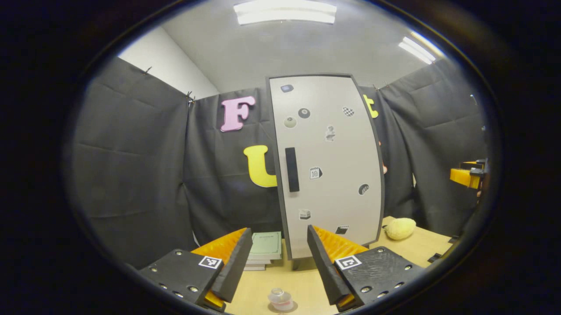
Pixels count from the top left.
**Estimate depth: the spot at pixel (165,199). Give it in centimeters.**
69.3

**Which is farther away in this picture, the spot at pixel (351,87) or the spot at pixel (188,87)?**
spot at pixel (188,87)

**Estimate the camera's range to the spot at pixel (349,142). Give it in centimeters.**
47.0

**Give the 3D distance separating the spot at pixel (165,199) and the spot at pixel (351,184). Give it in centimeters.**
109.7

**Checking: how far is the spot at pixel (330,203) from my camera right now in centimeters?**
45.3

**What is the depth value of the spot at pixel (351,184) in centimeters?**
45.2

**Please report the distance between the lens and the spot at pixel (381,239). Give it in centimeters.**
50.8

